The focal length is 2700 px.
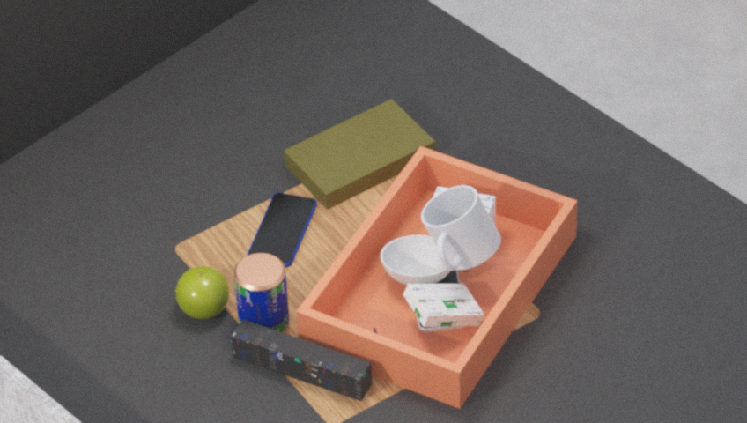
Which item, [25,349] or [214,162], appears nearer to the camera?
[25,349]

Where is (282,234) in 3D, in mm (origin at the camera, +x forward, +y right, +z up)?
(4042, -136, -35)

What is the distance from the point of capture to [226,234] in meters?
4.058

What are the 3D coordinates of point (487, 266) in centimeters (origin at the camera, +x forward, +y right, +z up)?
(399.0, 16.8, -8.1)

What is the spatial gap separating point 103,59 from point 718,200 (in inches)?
38.59

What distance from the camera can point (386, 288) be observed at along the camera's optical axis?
13.007 ft

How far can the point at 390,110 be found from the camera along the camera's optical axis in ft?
13.750

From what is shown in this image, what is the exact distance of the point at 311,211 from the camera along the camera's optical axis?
407.5 cm

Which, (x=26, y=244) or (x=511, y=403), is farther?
(x=26, y=244)

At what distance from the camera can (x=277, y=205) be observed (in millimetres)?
4086

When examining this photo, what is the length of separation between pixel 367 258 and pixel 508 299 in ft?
0.828

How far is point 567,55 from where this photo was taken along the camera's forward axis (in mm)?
5249

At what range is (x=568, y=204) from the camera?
397.4 cm

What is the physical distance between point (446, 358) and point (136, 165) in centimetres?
62.8

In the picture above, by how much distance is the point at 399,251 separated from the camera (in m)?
3.981

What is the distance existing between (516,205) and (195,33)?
66.3cm

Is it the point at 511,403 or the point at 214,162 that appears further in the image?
the point at 214,162
